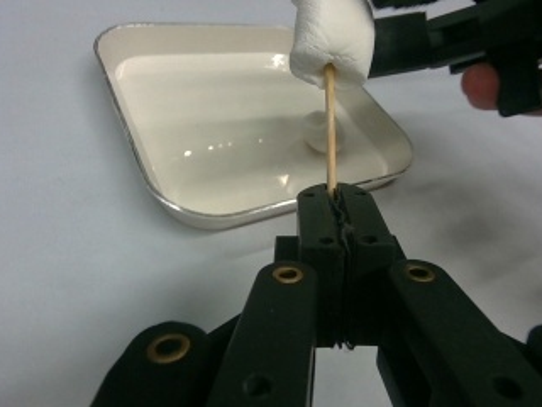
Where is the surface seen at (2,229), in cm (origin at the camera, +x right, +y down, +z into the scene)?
(-10.3, 1.0, 14.8)

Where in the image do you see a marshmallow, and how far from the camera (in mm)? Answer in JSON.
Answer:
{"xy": [331, 41], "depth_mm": 141}

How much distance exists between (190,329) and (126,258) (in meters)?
0.100

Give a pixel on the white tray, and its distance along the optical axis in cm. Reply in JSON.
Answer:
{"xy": [146, 180], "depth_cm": 15.4}

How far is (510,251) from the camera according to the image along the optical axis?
0.202 meters

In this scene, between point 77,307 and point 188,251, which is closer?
point 77,307

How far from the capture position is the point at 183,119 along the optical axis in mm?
207

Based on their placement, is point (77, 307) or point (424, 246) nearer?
point (77, 307)

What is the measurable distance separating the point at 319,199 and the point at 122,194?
0.338 ft

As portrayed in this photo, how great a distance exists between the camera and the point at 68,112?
19.4cm

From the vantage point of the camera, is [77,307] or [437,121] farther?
[437,121]

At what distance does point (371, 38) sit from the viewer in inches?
5.81

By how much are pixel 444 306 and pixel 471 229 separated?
169 mm

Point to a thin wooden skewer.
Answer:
(331, 129)

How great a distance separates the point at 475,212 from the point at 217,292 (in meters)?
0.164

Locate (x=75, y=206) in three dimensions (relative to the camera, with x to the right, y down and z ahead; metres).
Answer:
(-0.082, 0.001, 0.161)

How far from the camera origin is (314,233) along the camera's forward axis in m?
0.085

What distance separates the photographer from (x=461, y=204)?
0.219 m

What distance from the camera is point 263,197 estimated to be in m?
0.185

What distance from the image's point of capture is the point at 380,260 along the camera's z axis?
7.8cm
